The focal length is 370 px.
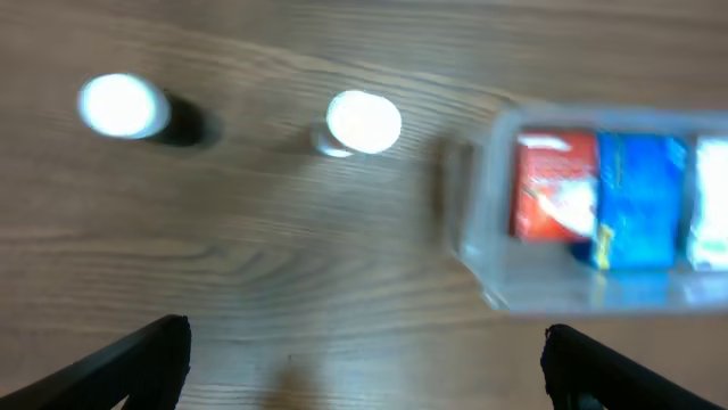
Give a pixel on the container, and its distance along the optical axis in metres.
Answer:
(466,232), 0.332 metres

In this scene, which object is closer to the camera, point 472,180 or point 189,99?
point 189,99

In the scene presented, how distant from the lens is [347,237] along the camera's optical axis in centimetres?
31.4

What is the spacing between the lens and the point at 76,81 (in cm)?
26.4

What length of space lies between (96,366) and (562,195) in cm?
31.9

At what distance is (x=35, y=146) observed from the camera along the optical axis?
0.266 meters

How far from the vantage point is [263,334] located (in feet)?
1.027

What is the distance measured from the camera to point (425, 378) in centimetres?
34.4

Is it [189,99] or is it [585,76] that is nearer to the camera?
[189,99]

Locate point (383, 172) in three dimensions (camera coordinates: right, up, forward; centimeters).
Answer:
(1.5, 2.8, 31.1)

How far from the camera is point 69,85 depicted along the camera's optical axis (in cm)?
26.4

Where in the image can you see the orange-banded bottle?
(363, 121)

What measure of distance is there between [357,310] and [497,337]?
140mm

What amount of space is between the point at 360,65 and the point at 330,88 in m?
0.030

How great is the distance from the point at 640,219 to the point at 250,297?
1.114 ft

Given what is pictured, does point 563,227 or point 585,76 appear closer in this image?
point 563,227

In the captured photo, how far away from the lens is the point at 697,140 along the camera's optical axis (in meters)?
0.312

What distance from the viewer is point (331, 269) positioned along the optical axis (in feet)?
1.034

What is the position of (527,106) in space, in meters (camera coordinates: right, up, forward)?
(0.143, 0.088, 0.325)
